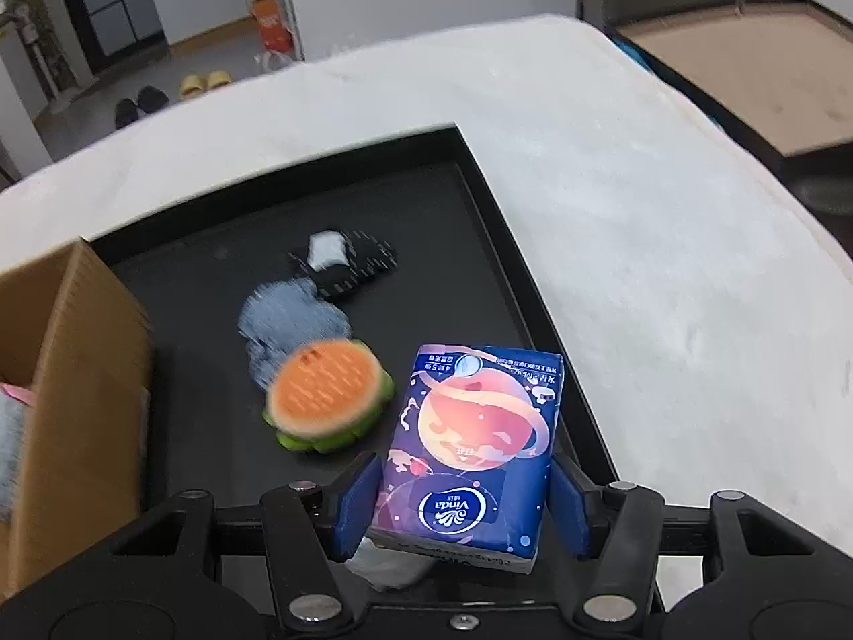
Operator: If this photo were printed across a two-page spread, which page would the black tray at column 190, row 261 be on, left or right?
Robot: left
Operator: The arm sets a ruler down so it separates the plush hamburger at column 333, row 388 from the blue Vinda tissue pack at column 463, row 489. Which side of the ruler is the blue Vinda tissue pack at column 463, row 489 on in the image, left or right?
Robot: right
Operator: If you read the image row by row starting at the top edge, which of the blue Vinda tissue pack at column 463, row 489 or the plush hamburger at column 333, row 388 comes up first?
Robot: the plush hamburger
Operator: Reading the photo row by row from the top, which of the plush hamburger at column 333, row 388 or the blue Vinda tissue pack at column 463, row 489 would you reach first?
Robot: the plush hamburger
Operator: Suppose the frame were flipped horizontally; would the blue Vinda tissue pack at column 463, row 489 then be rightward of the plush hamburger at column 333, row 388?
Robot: no
